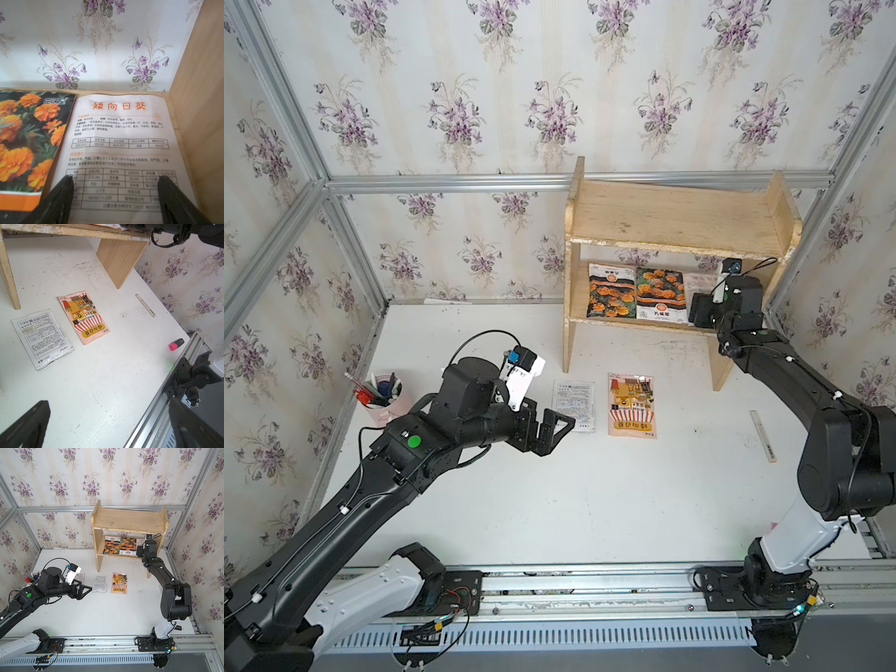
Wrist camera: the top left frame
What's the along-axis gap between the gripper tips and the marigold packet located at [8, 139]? Estimated 3.7 centimeters.
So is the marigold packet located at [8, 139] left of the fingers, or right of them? Left, that's it.
